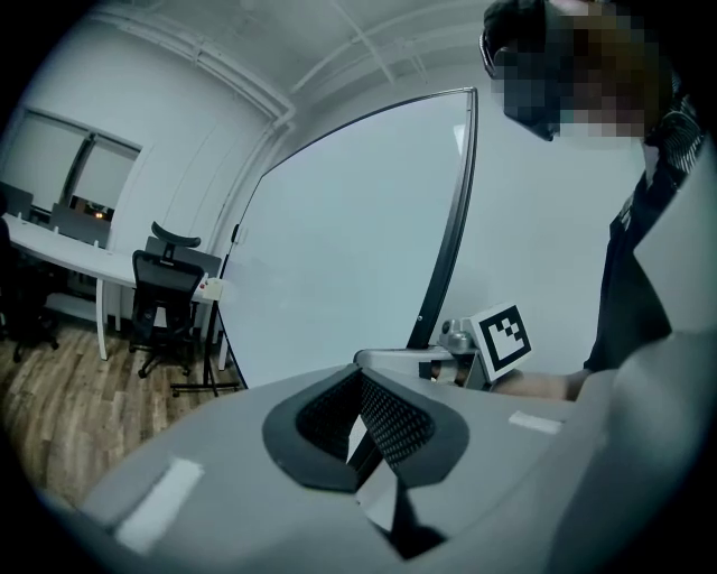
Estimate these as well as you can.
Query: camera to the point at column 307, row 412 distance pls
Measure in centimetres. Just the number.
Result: 6.3
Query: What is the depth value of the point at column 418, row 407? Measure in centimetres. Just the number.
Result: 6.0
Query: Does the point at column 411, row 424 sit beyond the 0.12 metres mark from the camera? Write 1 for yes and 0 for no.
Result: 0
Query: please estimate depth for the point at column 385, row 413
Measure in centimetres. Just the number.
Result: 7.7
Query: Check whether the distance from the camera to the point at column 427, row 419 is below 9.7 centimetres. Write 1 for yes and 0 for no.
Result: 1
